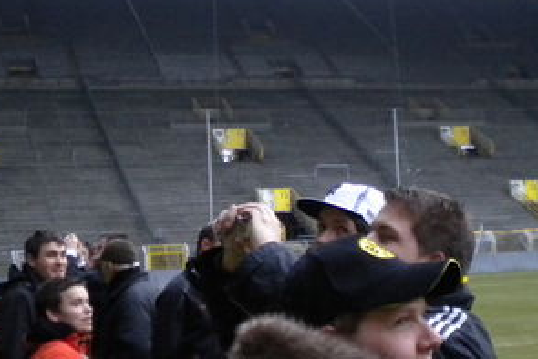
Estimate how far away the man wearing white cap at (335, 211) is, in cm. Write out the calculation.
Edge pixels: (311, 219), (383, 192)
True span ≈ 28.7 cm
Span in pixels = sqrt((383 - 311)^2 + (219 - 192)^2) = 77 px
Focal length ≈ 1260 px
Distance = focal length * true span / span in pixels = 1260 * 28.7 / 77 = 469.6 cm
